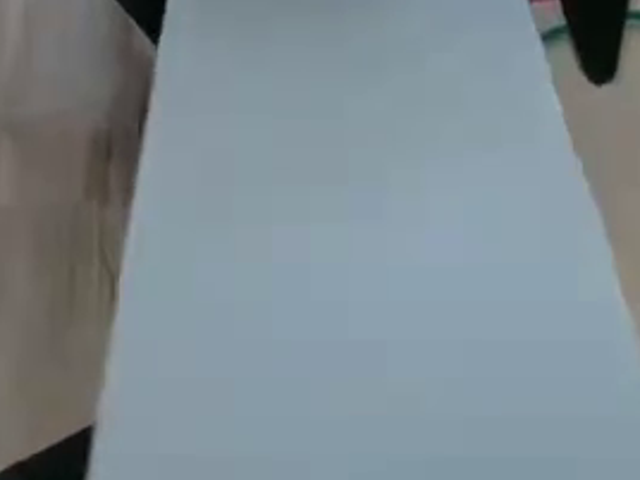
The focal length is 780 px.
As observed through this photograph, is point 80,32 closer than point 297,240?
No

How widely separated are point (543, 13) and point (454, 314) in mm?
160

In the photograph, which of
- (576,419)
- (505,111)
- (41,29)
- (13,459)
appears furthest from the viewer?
(41,29)

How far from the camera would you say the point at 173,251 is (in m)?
0.080

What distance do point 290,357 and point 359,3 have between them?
0.055 metres

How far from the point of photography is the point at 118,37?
205mm

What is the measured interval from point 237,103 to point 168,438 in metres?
0.043

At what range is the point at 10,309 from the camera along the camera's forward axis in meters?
0.164

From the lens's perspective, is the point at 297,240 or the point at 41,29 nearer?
the point at 297,240

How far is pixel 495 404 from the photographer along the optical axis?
6.7 cm

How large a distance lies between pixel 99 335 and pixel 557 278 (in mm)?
110

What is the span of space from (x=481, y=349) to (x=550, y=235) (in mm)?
16

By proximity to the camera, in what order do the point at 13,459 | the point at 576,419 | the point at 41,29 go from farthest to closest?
the point at 41,29
the point at 13,459
the point at 576,419

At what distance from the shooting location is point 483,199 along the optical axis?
8.3cm

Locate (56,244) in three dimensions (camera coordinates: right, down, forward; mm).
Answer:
(-58, 1, 172)

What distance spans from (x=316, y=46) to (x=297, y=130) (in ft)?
0.051

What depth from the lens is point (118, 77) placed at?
198mm

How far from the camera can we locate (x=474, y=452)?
65 millimetres

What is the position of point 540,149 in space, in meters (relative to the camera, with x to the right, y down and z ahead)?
(0.025, -0.010, 0.087)

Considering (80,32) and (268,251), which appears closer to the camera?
(268,251)

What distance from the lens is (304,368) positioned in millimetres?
71

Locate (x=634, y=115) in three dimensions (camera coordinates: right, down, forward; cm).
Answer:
(7.9, -3.1, 19.2)

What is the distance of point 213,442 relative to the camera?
6.6cm
